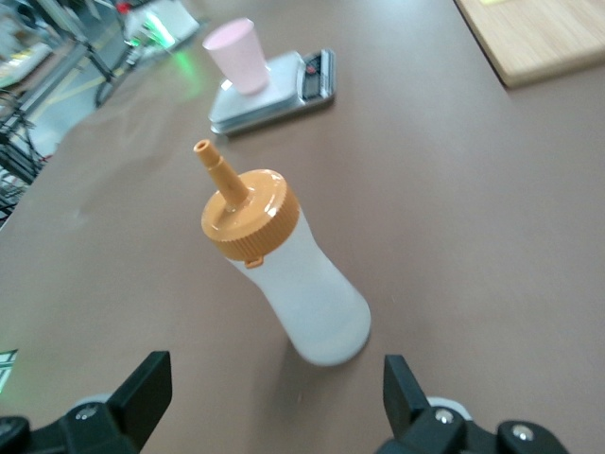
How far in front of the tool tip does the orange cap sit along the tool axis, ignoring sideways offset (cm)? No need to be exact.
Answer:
3 cm
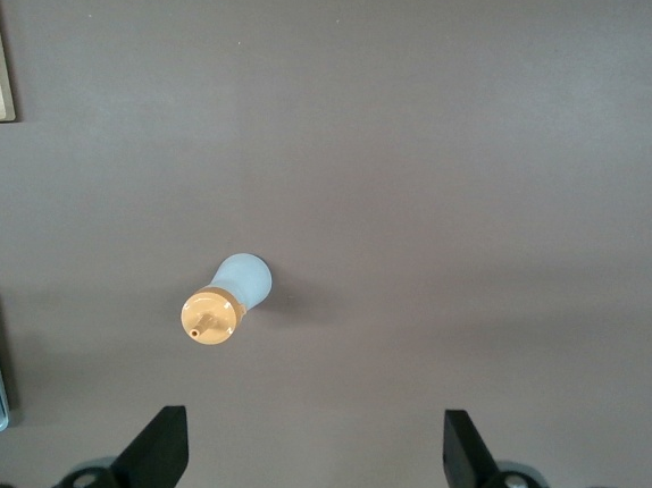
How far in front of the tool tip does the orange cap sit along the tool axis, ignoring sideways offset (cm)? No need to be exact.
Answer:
25 cm
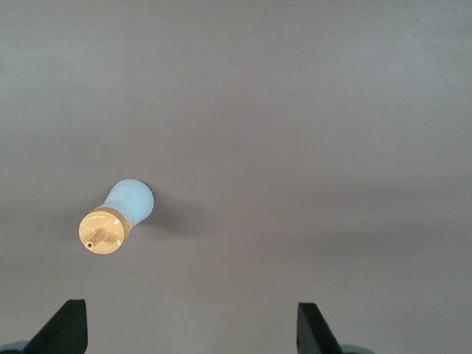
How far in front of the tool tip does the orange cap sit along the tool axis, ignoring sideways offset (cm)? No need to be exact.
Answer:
25 cm
